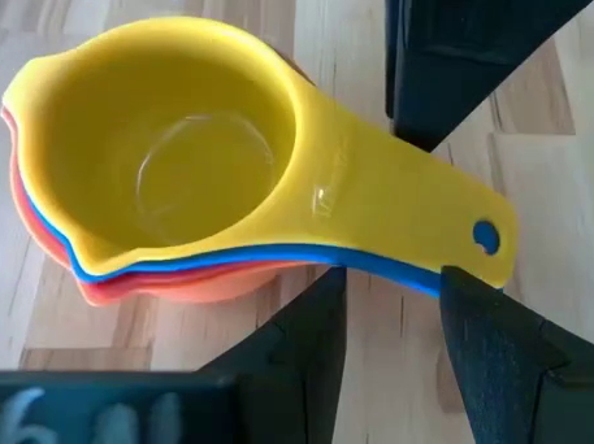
Prompt: Shifting the gripper to the camera's right: is that moving closer to the yellow cup at (164, 146)?
Response: no

Prompt: If a detector's box for the yellow cup at (164, 146) landed squarely on the stacked handles at (463, 242), is the box displaced to the left or right of where it belongs?
Response: right

